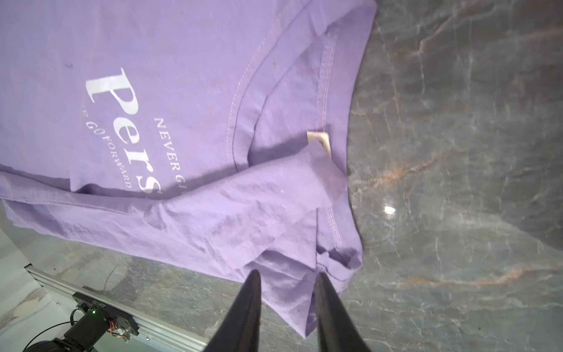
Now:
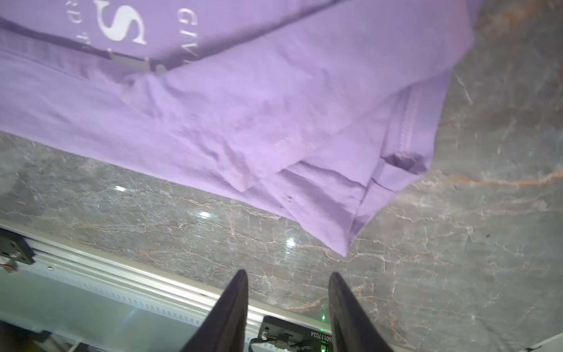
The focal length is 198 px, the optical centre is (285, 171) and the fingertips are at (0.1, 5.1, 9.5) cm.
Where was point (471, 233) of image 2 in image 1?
[459, 325]
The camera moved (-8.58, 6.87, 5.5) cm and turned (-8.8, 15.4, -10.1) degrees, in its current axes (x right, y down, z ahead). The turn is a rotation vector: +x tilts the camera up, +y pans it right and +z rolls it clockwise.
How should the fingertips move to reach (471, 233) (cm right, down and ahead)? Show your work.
Match in image 1: (459, 325)
Lens distortion: small
Corrected for the turn = (459, 325) rotated by (8.8, -15.4, 10.1) degrees = (351, 281)
Parallax in x = 351 - 471 = -120 px
Pixels from centre = 351 - 285 = 66 px
Depth = (focal length * move right - pixels from centre * move ahead) / parallax = (198 * (-8.58) - 66 * 5.5) / (-120) = (-1698.84 - 363) / (-120) = -2061.84 / (-120) = 17.2 cm
Right of the camera ~ 16.1 cm
Down from the camera ~ 5.0 cm
From the fingertips = (right, down, depth) - fingertips = (16.1, 5.0, 17.2) - (0.1, 5.1, 9.5) = (16.0, -0.1, 7.7) cm
Would closing now pinch that exact spot? no
